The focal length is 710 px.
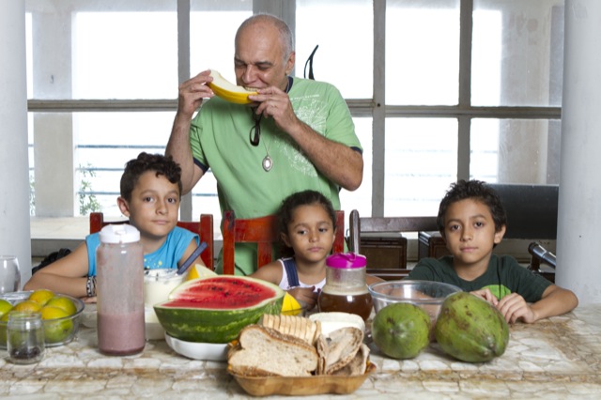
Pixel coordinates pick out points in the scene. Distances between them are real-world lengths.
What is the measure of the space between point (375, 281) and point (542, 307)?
0.65 meters

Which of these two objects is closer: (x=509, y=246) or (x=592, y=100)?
(x=592, y=100)

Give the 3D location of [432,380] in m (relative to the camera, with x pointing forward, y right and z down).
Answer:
(1.38, 0.25, 0.35)

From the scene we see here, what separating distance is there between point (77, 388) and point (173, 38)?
5.39 m

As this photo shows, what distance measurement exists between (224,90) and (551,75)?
475cm

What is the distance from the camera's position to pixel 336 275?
1.62 meters

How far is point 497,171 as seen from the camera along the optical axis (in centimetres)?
655

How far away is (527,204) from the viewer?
19.7ft

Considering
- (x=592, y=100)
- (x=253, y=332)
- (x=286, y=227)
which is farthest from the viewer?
(x=592, y=100)

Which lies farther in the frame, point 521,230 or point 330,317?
point 521,230

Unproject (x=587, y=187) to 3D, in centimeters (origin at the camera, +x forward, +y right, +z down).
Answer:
(327, 131, -6)

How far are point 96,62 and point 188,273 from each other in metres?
5.23

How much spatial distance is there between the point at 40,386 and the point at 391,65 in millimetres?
5476

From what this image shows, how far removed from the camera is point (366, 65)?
637 centimetres

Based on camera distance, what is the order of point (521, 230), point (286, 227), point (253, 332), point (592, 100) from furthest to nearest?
1. point (521, 230)
2. point (592, 100)
3. point (286, 227)
4. point (253, 332)

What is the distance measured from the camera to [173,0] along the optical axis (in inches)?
249

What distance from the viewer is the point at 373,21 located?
6273mm

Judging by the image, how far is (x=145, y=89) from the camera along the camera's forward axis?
256 inches

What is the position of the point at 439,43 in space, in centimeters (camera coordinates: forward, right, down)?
(641, 125, -141)

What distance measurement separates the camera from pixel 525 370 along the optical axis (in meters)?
1.44

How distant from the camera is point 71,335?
62.9 inches

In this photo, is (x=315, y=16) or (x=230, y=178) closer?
(x=230, y=178)

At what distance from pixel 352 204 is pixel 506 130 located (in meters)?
1.55
